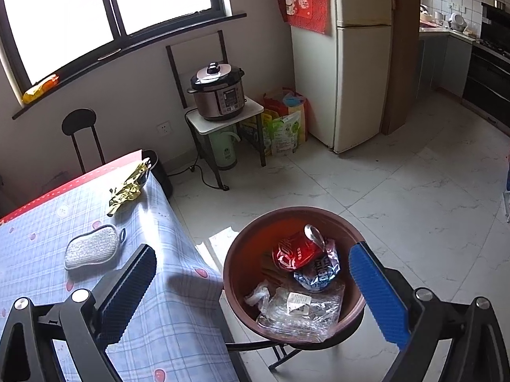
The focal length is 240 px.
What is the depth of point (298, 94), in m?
1.665
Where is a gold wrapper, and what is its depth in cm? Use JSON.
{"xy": [130, 191], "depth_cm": 47.8}
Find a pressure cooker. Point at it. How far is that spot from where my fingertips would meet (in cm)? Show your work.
Where the fingertips would meet: pixel (253, 242), depth ≈ 12.9 cm
Pressure cooker: pixel (216, 89), depth ≈ 114.0 cm
Ahead = object depth - fingertip depth = 114.0 - 12.9 = 101.1 cm
Right of the fingertips ≈ -17.3 cm
Down from the fingertips ≈ -45.7 cm
Distance = √(ahead² + right² + down²) = √(101.1² + (-17.3)² + (-45.7)²) = 112.3 cm
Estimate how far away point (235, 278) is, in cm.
40.6
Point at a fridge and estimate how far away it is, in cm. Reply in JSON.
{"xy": [341, 66], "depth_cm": 115.6}
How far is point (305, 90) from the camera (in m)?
1.567
